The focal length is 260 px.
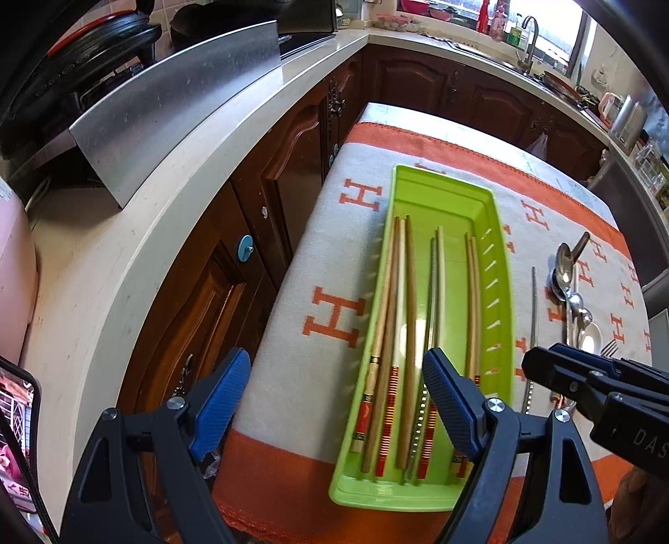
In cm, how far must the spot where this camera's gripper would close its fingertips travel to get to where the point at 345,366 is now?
7.6

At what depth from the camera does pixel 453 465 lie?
154 millimetres

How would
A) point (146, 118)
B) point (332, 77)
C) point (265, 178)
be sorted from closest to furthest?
point (146, 118) → point (265, 178) → point (332, 77)

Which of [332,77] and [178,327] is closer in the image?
[178,327]

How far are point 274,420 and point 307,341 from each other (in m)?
0.071

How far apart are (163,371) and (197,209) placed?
167 mm

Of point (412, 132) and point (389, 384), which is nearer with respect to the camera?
point (389, 384)

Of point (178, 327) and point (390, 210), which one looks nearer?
point (390, 210)

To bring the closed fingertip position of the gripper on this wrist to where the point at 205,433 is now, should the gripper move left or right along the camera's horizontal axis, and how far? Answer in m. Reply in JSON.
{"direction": "left", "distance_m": 0.041}

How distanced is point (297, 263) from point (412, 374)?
0.144m

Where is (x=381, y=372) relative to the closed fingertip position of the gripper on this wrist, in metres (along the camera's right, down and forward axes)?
(0.038, 0.035, 0.060)

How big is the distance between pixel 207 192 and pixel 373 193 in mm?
182

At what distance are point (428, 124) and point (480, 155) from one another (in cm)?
11.5

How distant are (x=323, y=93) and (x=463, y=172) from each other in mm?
328

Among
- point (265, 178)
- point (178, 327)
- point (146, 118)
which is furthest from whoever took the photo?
point (265, 178)

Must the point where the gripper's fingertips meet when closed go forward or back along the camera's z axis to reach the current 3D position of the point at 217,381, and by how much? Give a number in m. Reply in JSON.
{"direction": "back", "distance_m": 0.046}

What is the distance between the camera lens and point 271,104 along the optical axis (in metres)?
0.237

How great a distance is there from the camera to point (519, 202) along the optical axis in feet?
0.967

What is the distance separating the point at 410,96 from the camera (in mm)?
737

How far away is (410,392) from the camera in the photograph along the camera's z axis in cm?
18.4

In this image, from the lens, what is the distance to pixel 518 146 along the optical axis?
2.397 feet

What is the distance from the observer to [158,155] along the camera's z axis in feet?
0.563

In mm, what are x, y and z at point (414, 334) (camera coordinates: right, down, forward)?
(68, 42, 206)

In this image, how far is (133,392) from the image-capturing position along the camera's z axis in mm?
161

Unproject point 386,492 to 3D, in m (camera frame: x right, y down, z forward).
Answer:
(0.039, 0.154, 0.141)

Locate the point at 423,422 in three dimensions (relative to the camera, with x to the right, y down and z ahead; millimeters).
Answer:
(71, 109, 172)

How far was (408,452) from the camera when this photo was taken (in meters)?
0.161
